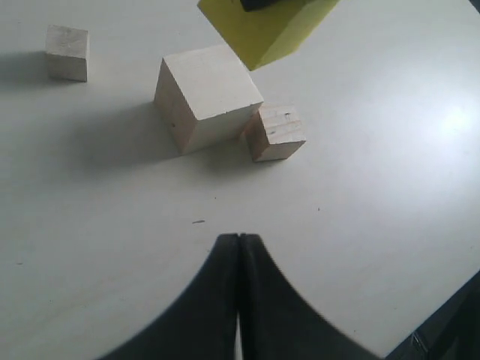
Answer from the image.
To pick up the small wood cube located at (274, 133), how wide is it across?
6.8 cm.

